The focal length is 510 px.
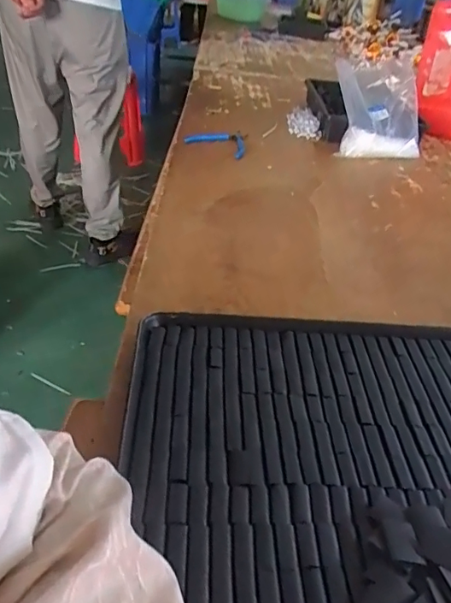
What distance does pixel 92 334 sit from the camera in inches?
64.17

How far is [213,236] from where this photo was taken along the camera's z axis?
745 mm

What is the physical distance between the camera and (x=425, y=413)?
470 millimetres

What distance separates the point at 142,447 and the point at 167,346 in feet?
0.423

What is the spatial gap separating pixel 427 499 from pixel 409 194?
0.696m

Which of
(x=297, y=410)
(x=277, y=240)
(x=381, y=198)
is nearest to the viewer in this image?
(x=297, y=410)

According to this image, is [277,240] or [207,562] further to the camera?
[277,240]

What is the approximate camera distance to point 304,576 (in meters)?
0.338

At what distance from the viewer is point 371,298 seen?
64.8 cm

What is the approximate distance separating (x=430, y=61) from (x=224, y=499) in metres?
1.232

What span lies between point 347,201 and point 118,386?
0.592 metres

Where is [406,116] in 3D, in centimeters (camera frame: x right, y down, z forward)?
(40.1, -40.9, 112.4)

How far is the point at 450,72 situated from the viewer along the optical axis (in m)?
1.223

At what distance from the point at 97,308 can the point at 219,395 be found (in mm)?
1298

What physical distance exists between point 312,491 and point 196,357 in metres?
0.175

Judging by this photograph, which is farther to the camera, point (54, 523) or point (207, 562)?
point (207, 562)

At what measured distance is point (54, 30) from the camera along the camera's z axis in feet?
4.774

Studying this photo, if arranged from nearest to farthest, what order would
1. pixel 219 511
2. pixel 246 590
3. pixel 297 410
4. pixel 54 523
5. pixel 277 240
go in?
1. pixel 54 523
2. pixel 246 590
3. pixel 219 511
4. pixel 297 410
5. pixel 277 240

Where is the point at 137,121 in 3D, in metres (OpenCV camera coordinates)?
(-0.479, -0.973, 2.748)

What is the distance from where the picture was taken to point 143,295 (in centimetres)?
61.5

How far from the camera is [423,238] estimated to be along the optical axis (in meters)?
0.820

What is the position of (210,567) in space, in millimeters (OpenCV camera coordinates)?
(-10, 176, 340)

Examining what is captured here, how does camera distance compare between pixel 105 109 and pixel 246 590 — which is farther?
pixel 105 109
